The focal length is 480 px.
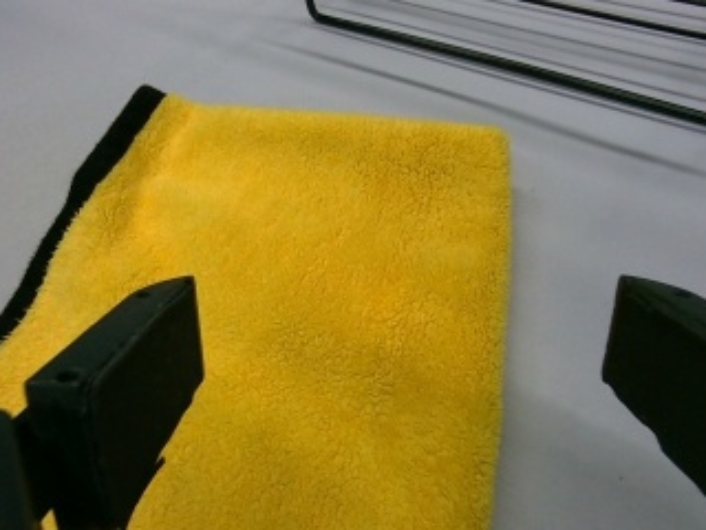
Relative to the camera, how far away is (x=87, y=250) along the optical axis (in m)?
0.16

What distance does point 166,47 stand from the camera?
0.841 feet

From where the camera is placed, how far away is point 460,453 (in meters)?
0.11

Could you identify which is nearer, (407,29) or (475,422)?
(475,422)

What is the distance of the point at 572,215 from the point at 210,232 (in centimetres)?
12.1

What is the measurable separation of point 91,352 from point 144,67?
22.9 cm

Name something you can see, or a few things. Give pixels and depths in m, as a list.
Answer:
- folded yellow cloth (334, 299): 0.138 m

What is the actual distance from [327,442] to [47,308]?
0.323ft

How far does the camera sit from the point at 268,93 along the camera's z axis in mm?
222

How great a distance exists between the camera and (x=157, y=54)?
0.835 ft

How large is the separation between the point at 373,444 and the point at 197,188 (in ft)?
0.35

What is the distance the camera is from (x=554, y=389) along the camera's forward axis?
0.429ft

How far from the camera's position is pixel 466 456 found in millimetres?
111

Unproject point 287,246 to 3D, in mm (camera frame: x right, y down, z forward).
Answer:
(-20, -6, 150)

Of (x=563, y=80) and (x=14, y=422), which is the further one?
(x=563, y=80)

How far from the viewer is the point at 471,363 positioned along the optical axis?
123mm

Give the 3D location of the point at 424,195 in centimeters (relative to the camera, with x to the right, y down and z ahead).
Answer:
(2.3, -2.2, 15.3)

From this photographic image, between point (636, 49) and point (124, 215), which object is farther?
point (636, 49)
